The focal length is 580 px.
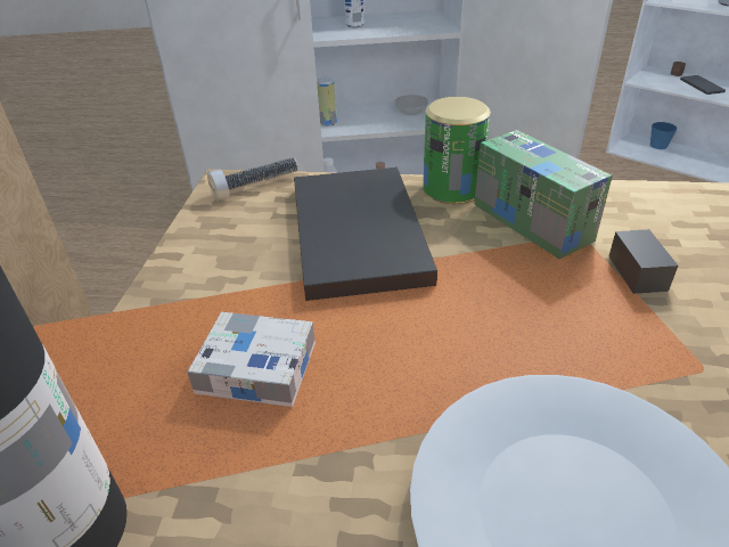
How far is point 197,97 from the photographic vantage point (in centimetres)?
157.5

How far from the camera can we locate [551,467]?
42.3cm

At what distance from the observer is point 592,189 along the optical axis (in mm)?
586

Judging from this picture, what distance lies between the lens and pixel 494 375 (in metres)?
0.499

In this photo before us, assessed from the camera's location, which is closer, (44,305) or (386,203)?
(386,203)

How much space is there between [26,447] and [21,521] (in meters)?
0.051

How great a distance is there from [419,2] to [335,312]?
4.682 feet

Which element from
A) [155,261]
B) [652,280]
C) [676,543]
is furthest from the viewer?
[155,261]

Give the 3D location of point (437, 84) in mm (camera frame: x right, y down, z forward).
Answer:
(236, -605, 1870)

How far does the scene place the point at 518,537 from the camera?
15.12 inches

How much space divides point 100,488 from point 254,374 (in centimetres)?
14.0

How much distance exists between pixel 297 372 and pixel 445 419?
128mm

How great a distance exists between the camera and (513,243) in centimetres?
64.8

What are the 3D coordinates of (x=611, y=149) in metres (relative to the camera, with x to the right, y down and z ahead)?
(0.918, -0.460, 2.169)

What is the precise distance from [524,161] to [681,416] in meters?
0.295

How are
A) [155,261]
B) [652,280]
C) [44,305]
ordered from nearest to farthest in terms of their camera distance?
1. [652,280]
2. [155,261]
3. [44,305]

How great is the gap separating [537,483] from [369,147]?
1675 millimetres

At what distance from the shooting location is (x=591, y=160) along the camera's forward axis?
6.979 ft

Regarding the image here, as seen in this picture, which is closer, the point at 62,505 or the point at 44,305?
the point at 62,505

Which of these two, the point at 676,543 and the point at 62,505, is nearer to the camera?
the point at 62,505

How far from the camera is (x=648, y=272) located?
0.559 meters

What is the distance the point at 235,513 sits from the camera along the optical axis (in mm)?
408

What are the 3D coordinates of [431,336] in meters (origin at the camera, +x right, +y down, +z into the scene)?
(0.062, 0.058, 0.538)
